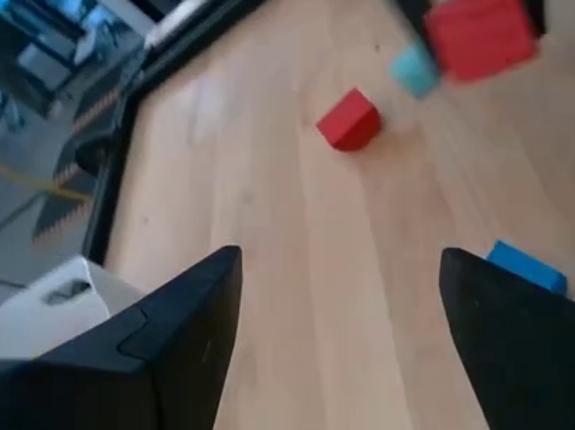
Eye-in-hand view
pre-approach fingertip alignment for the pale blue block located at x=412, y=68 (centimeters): 5.8 to the right; 2.9 up
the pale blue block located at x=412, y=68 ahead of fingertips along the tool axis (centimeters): 20.7
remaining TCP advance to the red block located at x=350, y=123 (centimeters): 19.9
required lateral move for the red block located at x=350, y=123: right
